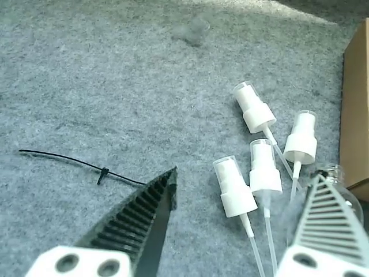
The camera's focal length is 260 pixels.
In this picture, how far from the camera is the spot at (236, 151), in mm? 216 mm
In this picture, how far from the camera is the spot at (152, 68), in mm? 254 mm
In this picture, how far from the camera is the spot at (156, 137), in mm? 223 mm
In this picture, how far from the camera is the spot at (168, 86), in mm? 245 mm
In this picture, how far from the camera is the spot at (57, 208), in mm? 199 mm
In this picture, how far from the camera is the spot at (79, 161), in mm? 213 mm
